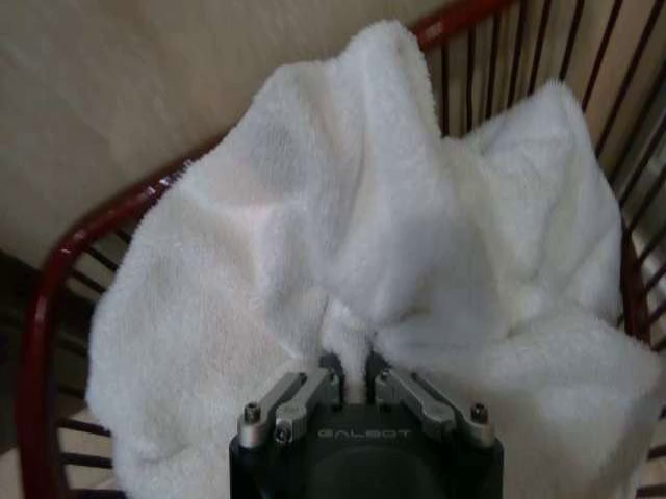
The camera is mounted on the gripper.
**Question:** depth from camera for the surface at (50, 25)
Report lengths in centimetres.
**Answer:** 16.0 cm

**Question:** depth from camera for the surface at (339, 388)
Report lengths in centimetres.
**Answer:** 16.7 cm

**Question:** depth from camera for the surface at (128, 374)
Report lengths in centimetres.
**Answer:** 17.7 cm

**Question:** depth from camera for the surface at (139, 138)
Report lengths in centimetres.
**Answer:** 20.7 cm

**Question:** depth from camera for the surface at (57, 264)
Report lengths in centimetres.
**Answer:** 20.8 cm

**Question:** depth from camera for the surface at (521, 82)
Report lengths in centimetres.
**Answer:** 24.3 cm

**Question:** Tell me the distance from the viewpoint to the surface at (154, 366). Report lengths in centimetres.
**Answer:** 17.9 cm

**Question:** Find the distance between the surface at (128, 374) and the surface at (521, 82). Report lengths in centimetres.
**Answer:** 29.0 cm

